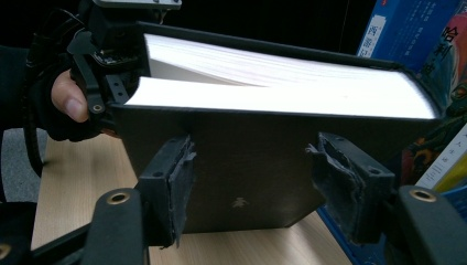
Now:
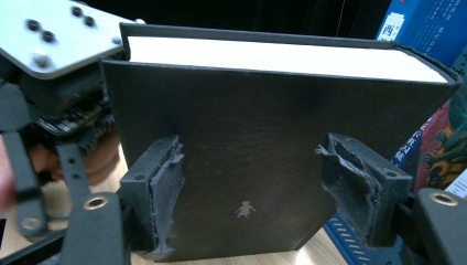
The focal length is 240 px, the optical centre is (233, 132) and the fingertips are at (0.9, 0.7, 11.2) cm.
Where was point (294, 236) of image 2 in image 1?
[285, 219]
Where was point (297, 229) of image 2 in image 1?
[288, 214]
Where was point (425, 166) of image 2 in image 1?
[409, 154]
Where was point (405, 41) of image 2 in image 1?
[388, 40]
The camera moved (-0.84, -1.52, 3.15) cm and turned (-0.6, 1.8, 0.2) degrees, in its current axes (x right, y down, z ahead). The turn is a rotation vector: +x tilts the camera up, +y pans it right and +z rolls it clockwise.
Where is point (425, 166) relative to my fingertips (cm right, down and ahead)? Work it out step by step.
Same point in image 1: (409, 154)
Lens distortion: small
Without the rotation = (409, 154) rotated by (0.6, -1.8, -0.2) degrees = (398, 150)
Shift in x = 398 - 425 = -27 px
Pixels from centre = 398 - 233 = 165 px
Depth = (focal length * move right - pixels from centre * move ahead) / shift = (240 * (-0.84) - 165 * 3.15) / (-27) = (-201.6 - 519.75) / (-27) = -721.35 / (-27) = 26.7 cm
Right of the camera ≈ 21.6 cm
Down from the camera ≈ 3.8 cm
From the fingertips = (right, down, depth) - fingertips = (21.6, 3.8, 26.7) - (0.9, 0.7, 11.2) = (20.7, 3.1, 15.5) cm
Would the fingertips close on that exact spot? no
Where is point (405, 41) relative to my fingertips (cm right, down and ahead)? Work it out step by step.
Same point in image 1: (388, 40)
Lens distortion: small
Without the rotation = (388, 40) rotated by (0.6, -1.8, -0.2) degrees = (378, 38)
Shift in x = 378 - 405 = -27 px
Pixels from centre = 378 - 233 = 145 px
Depth = (focal length * move right - pixels from centre * move ahead) / shift = (240 * (-0.84) - 145 * 3.15) / (-27) = (-201.6 - 456.75) / (-27) = -658.35 / (-27) = 24.4 cm
Right of the camera ≈ 17.7 cm
Down from the camera ≈ -9.3 cm
From the fingertips = (right, down, depth) - fingertips = (17.7, -9.3, 24.4) - (0.9, 0.7, 11.2) = (16.8, -10.0, 13.2) cm
Would the fingertips close on that exact spot? no
